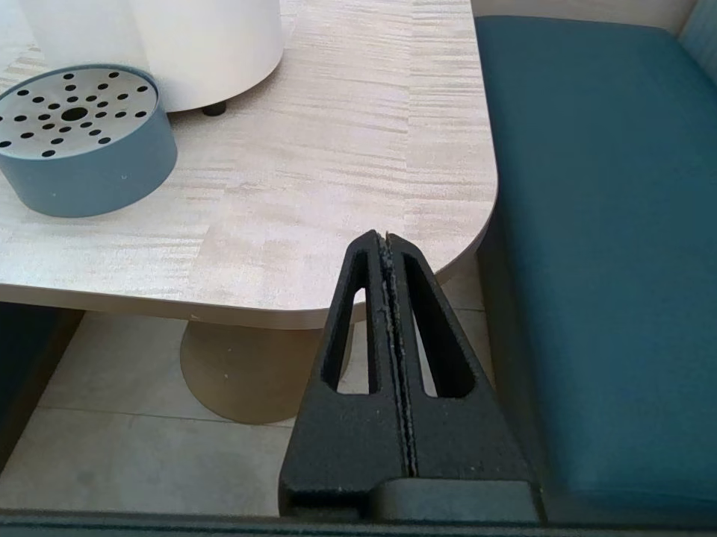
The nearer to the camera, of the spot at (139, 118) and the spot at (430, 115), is the spot at (139, 118).
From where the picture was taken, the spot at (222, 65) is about 38.3 cm away.
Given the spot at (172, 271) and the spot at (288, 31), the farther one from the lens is the spot at (288, 31).
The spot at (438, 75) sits 44.9 cm from the camera.
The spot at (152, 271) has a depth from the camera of 29.6 cm.
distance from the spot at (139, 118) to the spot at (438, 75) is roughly 26.7 cm
